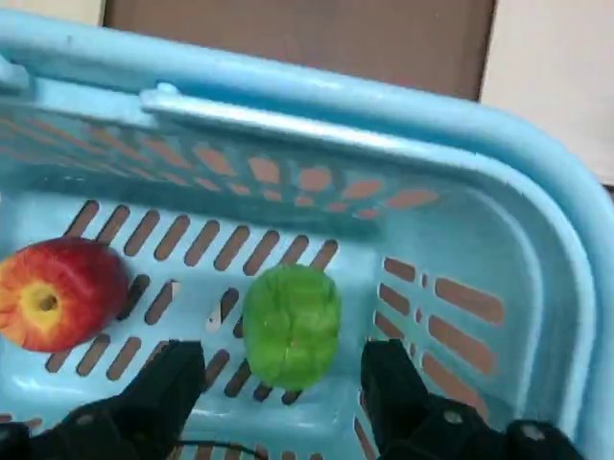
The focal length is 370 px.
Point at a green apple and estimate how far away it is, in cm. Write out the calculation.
Position in the image: (291, 327)
Edge pixels: (284, 389), (297, 263)
Size in the image = sqrt((297 - 284)^2 + (389 - 263)^2) = 127 px
Physical size: about 7.4 cm
Distance from the camera = focal length * physical size / size in the image = 370 * 7.4 / 127 = 21.6 cm
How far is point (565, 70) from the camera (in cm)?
27.4
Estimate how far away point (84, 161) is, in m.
0.21
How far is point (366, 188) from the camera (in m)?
0.15
